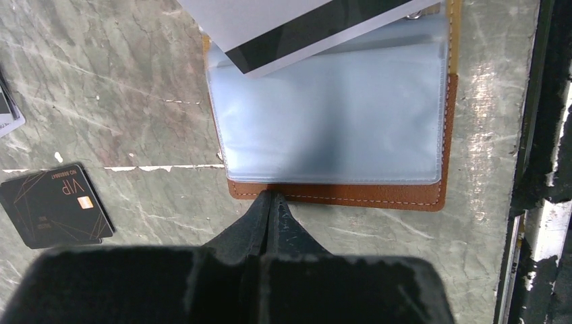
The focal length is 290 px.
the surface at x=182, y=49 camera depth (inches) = 5.5
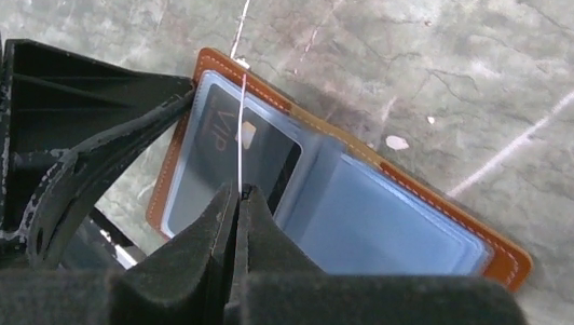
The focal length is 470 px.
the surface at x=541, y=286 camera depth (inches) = 6.2
